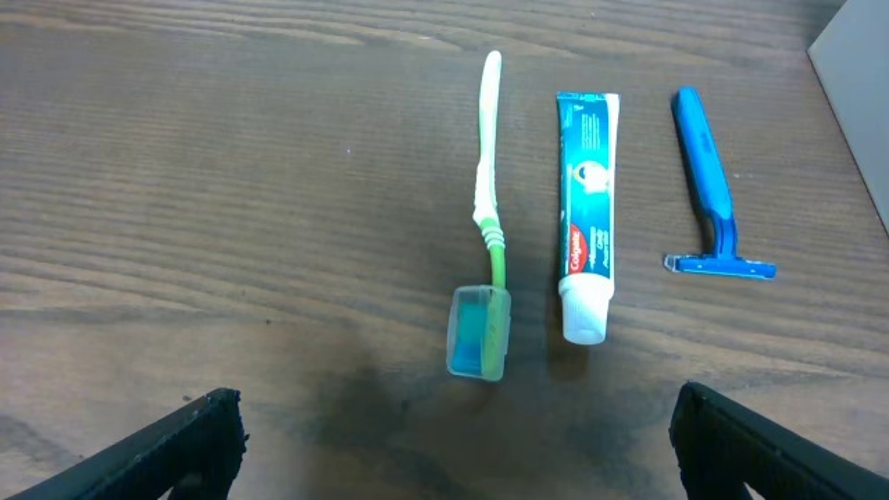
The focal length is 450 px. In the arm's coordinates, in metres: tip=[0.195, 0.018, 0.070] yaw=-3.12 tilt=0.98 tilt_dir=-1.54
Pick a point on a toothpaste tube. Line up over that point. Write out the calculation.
Toothpaste tube: pixel (588, 110)
Spot straight below the gripper: (444, 452)
Gap right in the image ≈ 0.073 m
Gap up in the image ≈ 0.161 m
Image right, in the arm's axes = (cos(yaw), sin(yaw)) = (cos(-3.12), sin(-3.12)) = (-1.000, -0.022)
Image up, in the arm's axes = (-sin(yaw), cos(yaw)) = (0.022, -1.000)
Move = gap right × image right + gap up × image up = 0.073 × (-1.000, -0.022) + 0.161 × (0.022, -1.000) = (-0.069, -0.163) m
Goal = tip + move = (0.195, 0.018) + (-0.069, -0.163) = (0.126, -0.145) m
Length of the move = √((-0.069)² + (-0.163)²) = 0.177 m
Already lined up (within 0.02 m)? 0.177 ≥ 0.02, so no
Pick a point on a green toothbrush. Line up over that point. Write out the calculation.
Green toothbrush: pixel (479, 310)
Spot straight below the gripper: (444, 452)
Gap right in the image ≈ 0.013 m
Gap up in the image ≈ 0.051 m
Image right, in the arm's axes = (cos(yaw), sin(yaw)) = (cos(-3.12), sin(-3.12)) = (-1.000, -0.022)
Image up, in the arm's axes = (-sin(yaw), cos(yaw)) = (0.022, -1.000)
Move = gap right × image right + gap up × image up = 0.013 × (-1.000, -0.022) + 0.051 × (0.022, -1.000) = (-0.012, -0.051) m
Goal = tip + move = (0.195, 0.018) + (-0.012, -0.051) = (0.183, -0.033) m
Length of the move = √((-0.012)² + (-0.051)²) = 0.052 m
Already lined up (within 0.02 m)? 0.052 ≥ 0.02, so no
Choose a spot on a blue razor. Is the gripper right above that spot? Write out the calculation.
Blue razor: pixel (720, 263)
Spot straight below the gripper: (444, 452)
Gap right in the image ≈ 0.118 m
Gap up in the image ≈ 0.074 m
Image right, in the arm's axes = (cos(yaw), sin(yaw)) = (cos(-3.12), sin(-3.12)) = (-1.000, -0.022)
Image up, in the arm's axes = (-sin(yaw), cos(yaw)) = (0.022, -1.000)
Move = gap right × image right + gap up × image up = 0.118 × (-1.000, -0.022) + 0.074 × (0.022, -1.000) = (-0.116, -0.077) m
Goal = tip + move = (0.195, 0.018) + (-0.116, -0.077) = (0.079, -0.059) m
Length of the move = √((-0.116)² + (-0.077)²) = 0.139 m
Lined up (within 0.02 m)? 0.139 ≥ 0.02, so no
